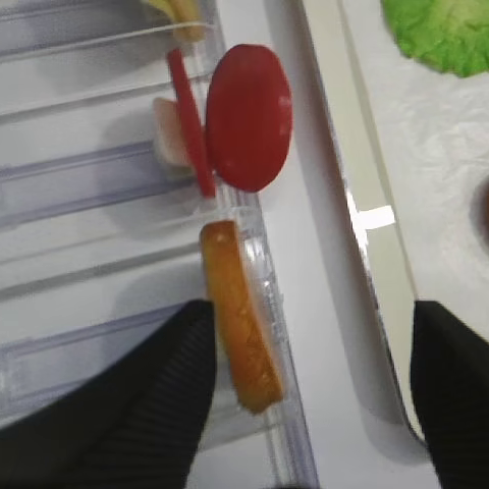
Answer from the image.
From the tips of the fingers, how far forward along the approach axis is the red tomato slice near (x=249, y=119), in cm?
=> 17.6 cm
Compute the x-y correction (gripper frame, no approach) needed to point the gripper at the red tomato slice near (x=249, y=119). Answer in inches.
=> left: 1.4 in; up: 0.8 in
